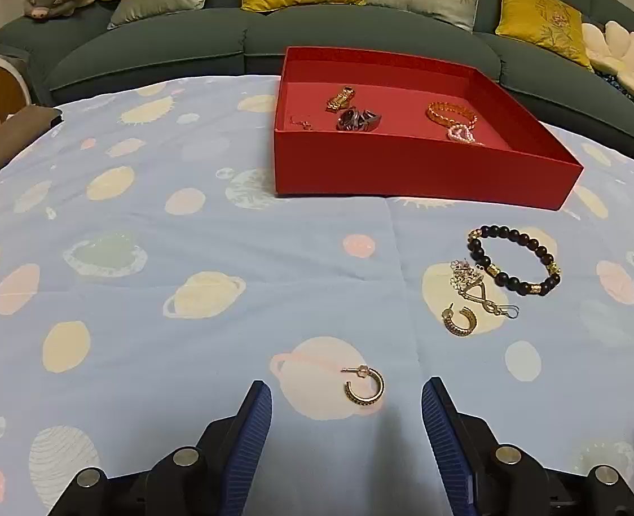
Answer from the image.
In this image, the depth of the point at (416, 270) is roughly 197 millimetres.
distance from the point at (456, 164) to the point at (322, 265) is roughly 115 millimetres
In the depth comparison of the point at (456, 164) and the point at (184, 359), the closer one is the point at (184, 359).
The distance between the camera and the point at (322, 55) comes out to 367 millimetres.
